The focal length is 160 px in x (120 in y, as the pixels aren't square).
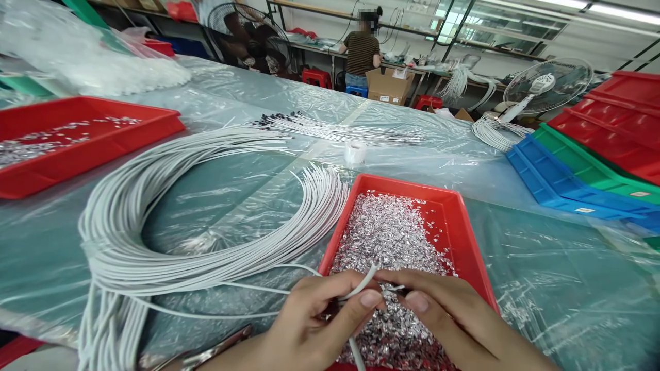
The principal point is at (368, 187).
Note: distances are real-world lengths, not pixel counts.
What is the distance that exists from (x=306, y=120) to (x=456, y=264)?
0.731 m

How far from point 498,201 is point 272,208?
1.906ft

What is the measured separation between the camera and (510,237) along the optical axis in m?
0.376

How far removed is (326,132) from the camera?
0.577 metres

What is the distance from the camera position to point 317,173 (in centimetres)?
40.8

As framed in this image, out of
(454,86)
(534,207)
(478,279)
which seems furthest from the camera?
(454,86)

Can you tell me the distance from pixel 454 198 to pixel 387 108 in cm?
75.8

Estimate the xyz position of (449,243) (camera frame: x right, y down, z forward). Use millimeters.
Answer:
(168, 155, 336)

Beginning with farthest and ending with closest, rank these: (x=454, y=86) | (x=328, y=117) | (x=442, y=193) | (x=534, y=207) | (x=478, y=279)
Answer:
(x=454, y=86) → (x=328, y=117) → (x=534, y=207) → (x=442, y=193) → (x=478, y=279)

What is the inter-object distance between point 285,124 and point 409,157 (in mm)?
451

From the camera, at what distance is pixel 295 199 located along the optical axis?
1.172 ft

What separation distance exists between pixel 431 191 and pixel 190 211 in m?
0.497

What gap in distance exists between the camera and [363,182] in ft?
1.268

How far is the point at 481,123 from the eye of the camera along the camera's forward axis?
80.3 centimetres

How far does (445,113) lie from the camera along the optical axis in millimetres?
1330

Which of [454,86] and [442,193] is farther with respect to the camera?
[454,86]

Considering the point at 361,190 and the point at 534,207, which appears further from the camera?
the point at 534,207

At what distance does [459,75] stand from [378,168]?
7.428 feet

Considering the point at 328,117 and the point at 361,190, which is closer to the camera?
the point at 361,190

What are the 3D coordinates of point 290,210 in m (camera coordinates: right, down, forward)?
(-0.163, 0.064, 0.335)

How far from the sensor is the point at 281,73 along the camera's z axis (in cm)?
262.9

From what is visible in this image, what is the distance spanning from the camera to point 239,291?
22.6cm

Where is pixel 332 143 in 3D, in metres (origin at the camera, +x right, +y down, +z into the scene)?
(-0.124, -0.193, 0.544)
